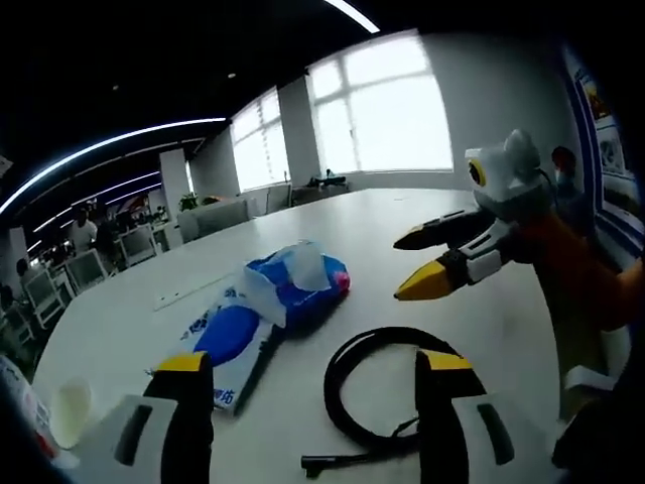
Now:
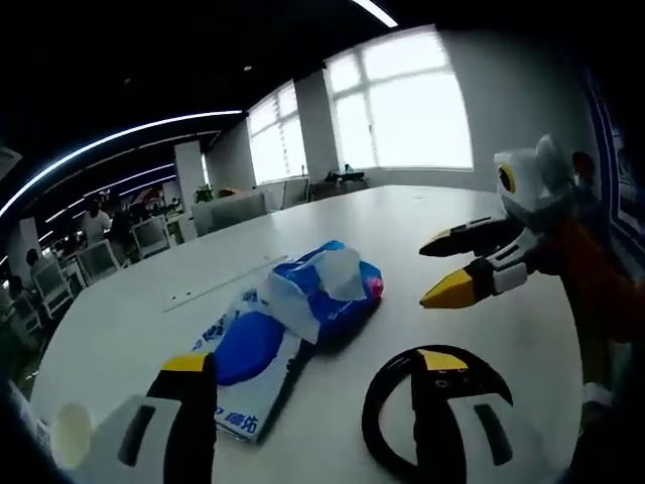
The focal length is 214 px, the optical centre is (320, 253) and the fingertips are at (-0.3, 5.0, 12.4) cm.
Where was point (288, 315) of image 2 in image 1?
[262, 304]
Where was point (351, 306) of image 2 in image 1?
[316, 295]
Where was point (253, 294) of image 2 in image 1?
[232, 291]
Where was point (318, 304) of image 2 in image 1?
[287, 294]
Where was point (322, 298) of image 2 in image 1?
[291, 289]
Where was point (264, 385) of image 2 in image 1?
[239, 364]
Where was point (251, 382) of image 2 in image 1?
[229, 363]
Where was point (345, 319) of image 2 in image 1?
[311, 306]
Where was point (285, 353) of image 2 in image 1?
[259, 337]
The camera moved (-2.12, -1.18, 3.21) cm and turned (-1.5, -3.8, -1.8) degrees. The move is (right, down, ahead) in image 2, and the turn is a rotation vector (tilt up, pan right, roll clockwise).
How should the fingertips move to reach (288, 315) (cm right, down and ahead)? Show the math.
In image 1: (262, 304)
Lens distortion: small
With the camera's turn undone = (262, 304) rotated by (1.5, 3.8, 1.8) degrees = (276, 296)
Disparity in y = 296 − 315 = -19 px
Pixels from centre = 296 − 253 = 43 px
Depth = (focal length × move down − pixels from centre × move ahead) / disparity = (214 × (-1.18) − 43 × 3.21) / (-19) = (-252.52 − 138.03) / (-19) = -390.55 / (-19) = 20.6 cm
Right of the camera = (x − centre x) × depth / focal length = (288 − 320) × 20.6 / 214 = -3.1 cm
Down from the camera = (y − centre y) × depth / focal length = (315 − 253) × 20.6 / 214 = 6.0 cm
Offset = (right, down, depth) − fingertips = (-3.1, 6.0, 20.6) − (-0.3, 5.0, 12.4) = (-2.8, 1.0, 8.2) cm
Between the fingers? no
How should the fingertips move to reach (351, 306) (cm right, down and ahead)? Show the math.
In image 1: (316, 295)
Lens distortion: small
With the camera's turn undone = (316, 295) rotated by (1.5, 3.8, 1.8) degrees = (329, 289)
Disparity in x = 329 − 351 = -22 px
Pixels from centre = 329 − 320 = 9 px
Depth = (focal length × move right − pixels from centre × move ahead) / disparity = (214 × (-2.12) − 9 × 3.21) / (-22) = (-453.68 − 28.89) / (-22) = -482.57 / (-22) = 21.9 cm
Right of the camera = (x − centre x) × depth / focal length = (351 − 320) × 21.9 / 214 = 3.2 cm
Down from the camera = (y − centre y) × depth / focal length = (306 − 253) × 21.9 / 214 = 5.4 cm
Offset = (right, down, depth) − fingertips = (3.2, 5.4, 21.9) − (-0.3, 5.0, 12.4) = (3.5, 0.4, 9.5) cm
Between the fingers? no
